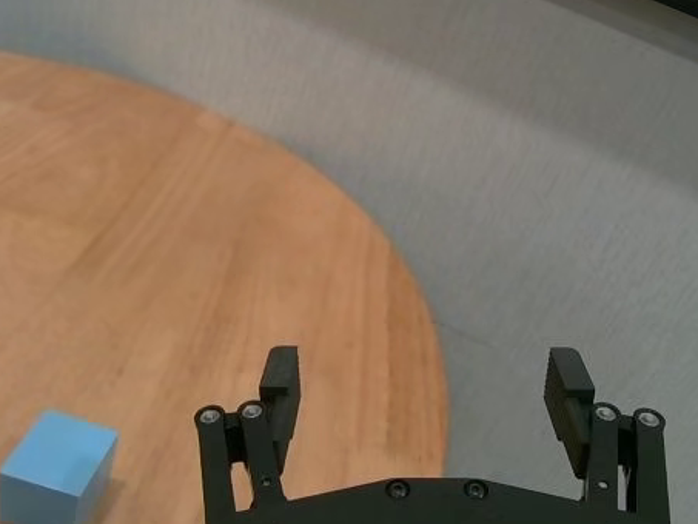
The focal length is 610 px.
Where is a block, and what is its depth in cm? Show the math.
Pixel: (53, 478)
Opposite edges: (6, 460), (103, 491)
Apparent size = √((103 - 6)² + (491 - 460)²) = 102 px
True size ≈ 3.8 cm
Depth = focal length × true size / apparent size = 610 × 3.8 / 102 = 22.7 cm
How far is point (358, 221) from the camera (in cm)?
50.8
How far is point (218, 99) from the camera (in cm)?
59.2
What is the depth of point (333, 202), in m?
0.520
